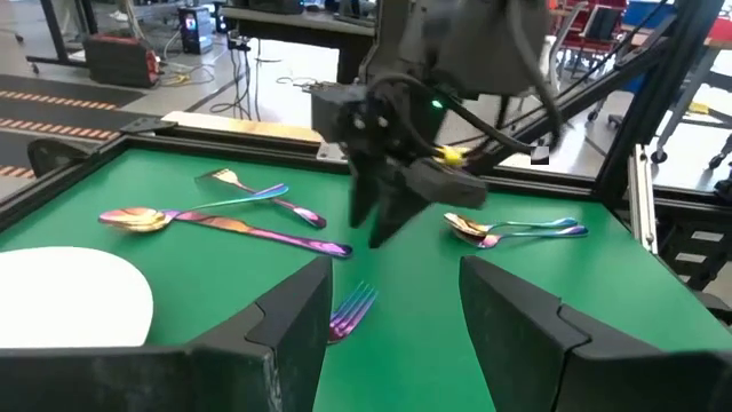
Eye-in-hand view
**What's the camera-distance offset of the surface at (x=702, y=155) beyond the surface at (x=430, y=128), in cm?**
303.1

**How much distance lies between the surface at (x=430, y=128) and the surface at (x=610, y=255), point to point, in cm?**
31.8

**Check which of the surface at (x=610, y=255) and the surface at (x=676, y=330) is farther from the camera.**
surface at (x=610, y=255)

